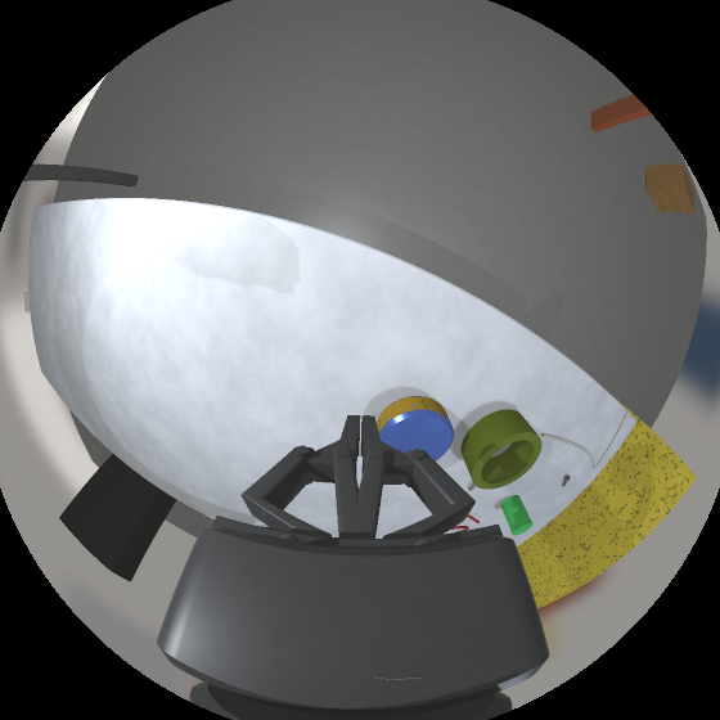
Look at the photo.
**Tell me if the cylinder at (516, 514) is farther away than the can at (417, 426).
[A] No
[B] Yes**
B

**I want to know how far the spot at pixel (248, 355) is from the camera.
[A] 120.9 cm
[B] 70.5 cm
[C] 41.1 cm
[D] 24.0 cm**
D

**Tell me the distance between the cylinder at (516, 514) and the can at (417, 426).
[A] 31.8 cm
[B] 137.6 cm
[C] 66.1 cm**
A

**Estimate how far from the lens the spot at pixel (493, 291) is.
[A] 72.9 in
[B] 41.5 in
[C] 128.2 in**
B

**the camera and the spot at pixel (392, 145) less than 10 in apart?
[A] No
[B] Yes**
A

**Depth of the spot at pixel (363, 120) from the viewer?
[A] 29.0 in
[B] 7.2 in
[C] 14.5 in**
A

